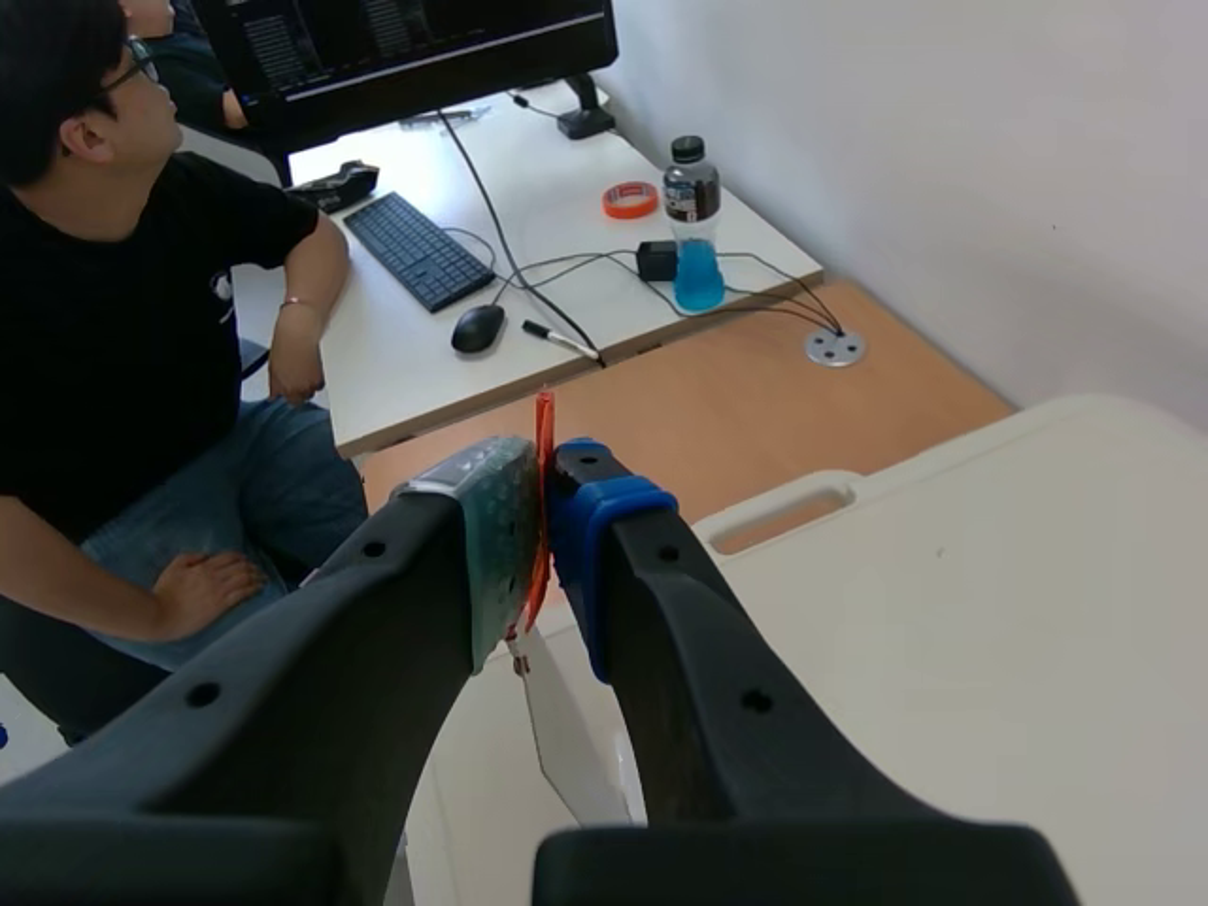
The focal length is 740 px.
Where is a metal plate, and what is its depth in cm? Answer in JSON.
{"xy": [833, 350], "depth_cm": 92.4}
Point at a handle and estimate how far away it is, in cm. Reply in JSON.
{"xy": [837, 482], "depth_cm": 50.7}
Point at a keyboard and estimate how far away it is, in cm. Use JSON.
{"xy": [421, 255], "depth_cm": 119.3}
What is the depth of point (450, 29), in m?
1.150
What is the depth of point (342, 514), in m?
1.203
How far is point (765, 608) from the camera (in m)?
0.439
